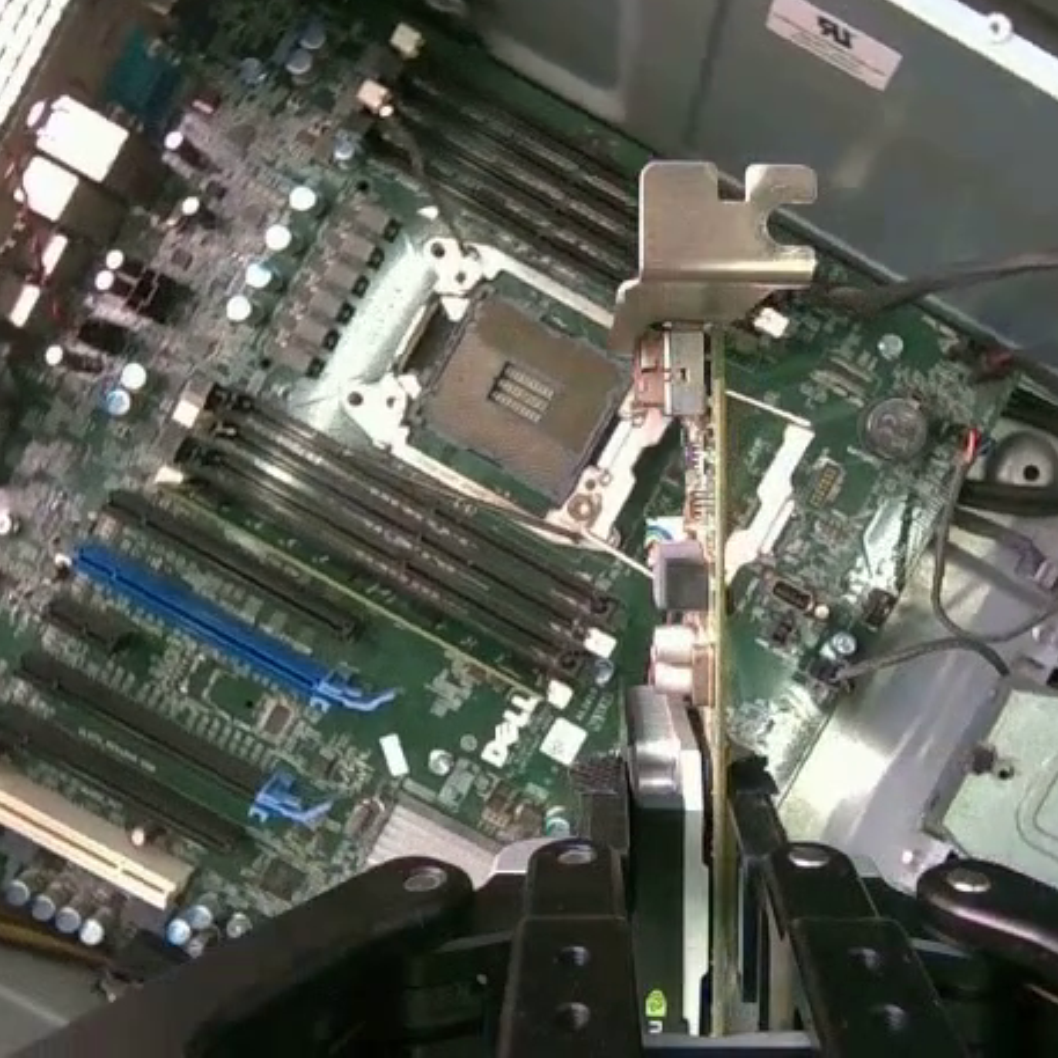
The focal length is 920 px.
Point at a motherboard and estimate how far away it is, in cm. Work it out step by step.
Position in the image: (304, 600)
Endpoints: (177, 949), (612, 134)
Size in the image = √((612 − 177)² + (949 − 134)²) = 924 px
True size ≈ 30.5 cm
Depth = focal length × true size / size in the image = 920 × 30.5 / 924 = 30.4 cm
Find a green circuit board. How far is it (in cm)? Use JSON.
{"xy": [278, 130], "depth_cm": 29.9}
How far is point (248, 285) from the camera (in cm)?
29.9
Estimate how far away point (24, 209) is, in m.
0.279
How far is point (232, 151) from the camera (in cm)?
29.9
